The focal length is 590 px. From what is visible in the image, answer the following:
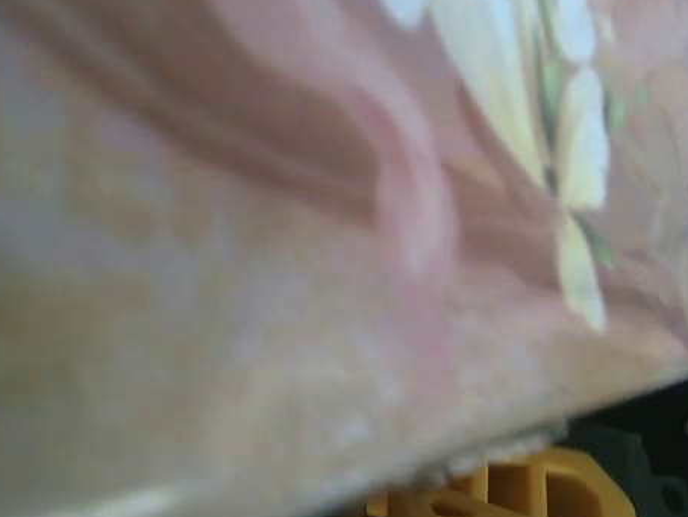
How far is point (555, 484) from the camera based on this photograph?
4.29 inches

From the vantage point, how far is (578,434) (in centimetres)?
11.8

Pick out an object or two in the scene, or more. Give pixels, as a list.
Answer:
- blurred tin (265, 237)

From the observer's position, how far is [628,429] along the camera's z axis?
0.448 ft

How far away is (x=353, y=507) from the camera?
0.10 m

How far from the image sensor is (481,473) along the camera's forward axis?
10.8cm

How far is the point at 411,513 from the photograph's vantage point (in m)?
0.08
